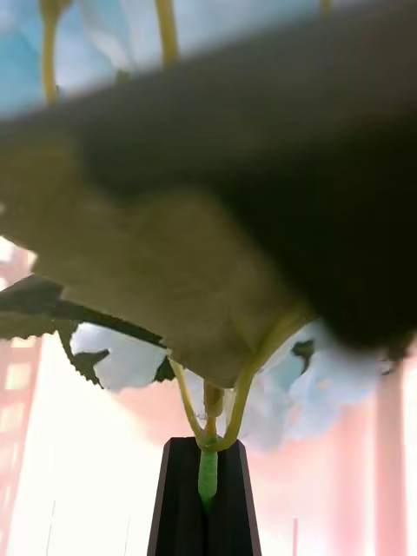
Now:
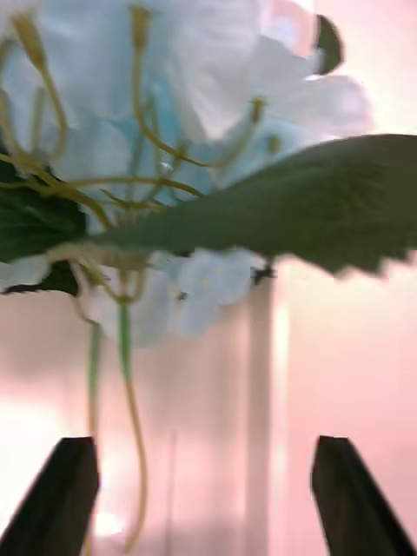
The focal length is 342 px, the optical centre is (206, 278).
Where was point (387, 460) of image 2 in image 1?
out of view
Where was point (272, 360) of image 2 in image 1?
[399, 446]
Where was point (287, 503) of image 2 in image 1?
out of view
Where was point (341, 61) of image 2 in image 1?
out of view
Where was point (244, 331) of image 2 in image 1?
[366, 413]
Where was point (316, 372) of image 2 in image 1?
out of view
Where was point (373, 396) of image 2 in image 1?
out of view
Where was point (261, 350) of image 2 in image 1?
[387, 434]
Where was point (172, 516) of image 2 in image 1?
out of view
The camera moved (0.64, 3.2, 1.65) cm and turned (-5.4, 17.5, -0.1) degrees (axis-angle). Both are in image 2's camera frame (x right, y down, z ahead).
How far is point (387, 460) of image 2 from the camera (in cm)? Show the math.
In image 1: out of view, so can't triangulate
Depth by eye ≈ 28.4 cm
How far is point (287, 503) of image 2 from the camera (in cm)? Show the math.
In image 1: out of view, so can't triangulate
Depth by eye ≈ 25.4 cm
